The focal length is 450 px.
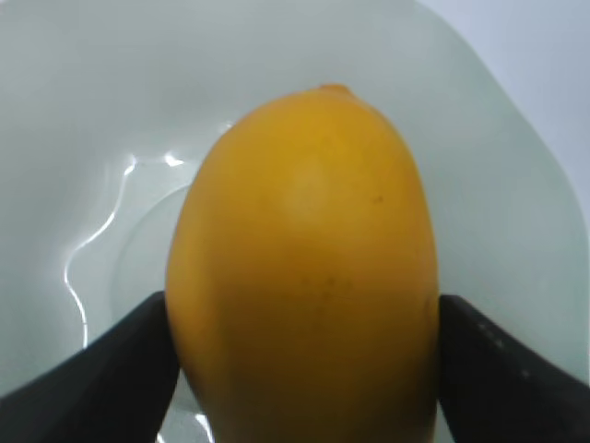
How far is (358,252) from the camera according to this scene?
0.084 metres

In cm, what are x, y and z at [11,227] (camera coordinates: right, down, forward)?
(-9.8, 0.8, 15.8)

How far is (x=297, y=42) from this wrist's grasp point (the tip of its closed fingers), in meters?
0.086

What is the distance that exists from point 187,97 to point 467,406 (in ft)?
0.419

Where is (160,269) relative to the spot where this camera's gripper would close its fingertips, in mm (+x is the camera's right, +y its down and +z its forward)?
(-54, -7, 54)

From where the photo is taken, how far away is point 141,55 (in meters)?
0.148

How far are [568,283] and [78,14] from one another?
202 mm

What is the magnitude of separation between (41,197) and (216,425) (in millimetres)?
110

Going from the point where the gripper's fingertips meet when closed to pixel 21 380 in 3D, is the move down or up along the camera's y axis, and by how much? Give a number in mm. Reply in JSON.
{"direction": "down", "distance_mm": 29}

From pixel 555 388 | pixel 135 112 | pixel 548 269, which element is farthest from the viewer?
pixel 548 269

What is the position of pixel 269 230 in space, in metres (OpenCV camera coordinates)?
(-0.005, 0.005, 0.085)

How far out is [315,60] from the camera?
146 mm

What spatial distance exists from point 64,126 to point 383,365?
0.131m

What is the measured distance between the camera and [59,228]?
0.561 ft

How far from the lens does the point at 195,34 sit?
0.476 feet

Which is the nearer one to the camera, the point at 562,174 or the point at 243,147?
the point at 243,147

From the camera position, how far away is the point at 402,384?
89 millimetres

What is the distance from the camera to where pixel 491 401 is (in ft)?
0.287

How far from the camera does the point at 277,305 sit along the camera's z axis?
0.275 ft

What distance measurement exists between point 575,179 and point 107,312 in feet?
0.647

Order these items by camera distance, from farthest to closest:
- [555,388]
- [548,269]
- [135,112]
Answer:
[548,269] → [135,112] → [555,388]

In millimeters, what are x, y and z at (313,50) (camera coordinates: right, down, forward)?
(6, -49, 144)

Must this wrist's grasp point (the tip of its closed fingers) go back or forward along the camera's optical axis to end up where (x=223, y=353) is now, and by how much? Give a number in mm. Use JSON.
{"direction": "back", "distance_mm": 31}

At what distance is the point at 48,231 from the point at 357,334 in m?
0.134

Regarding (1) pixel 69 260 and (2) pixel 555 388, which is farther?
(1) pixel 69 260

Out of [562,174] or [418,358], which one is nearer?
[418,358]

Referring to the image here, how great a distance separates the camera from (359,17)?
5.70 inches
